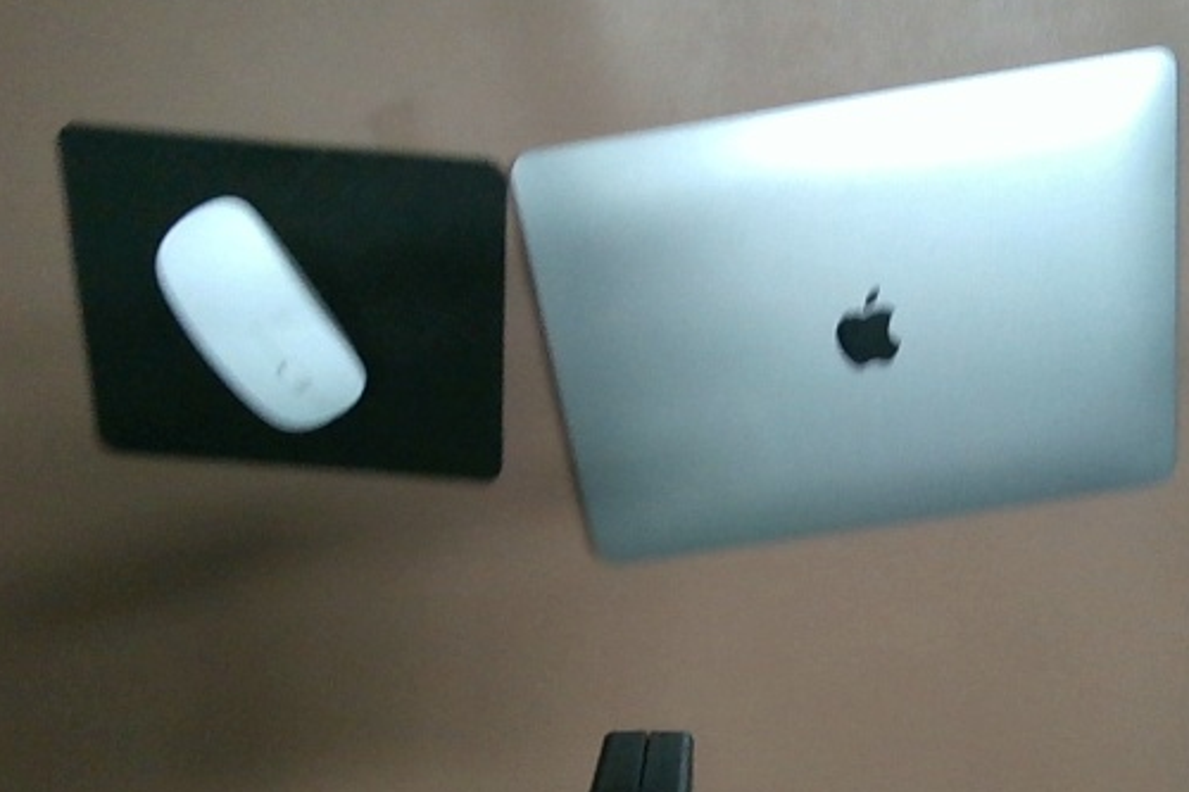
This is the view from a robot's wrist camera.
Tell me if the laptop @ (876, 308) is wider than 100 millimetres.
yes
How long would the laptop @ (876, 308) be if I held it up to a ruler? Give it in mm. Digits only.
303
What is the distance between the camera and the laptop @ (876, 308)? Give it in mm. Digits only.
444
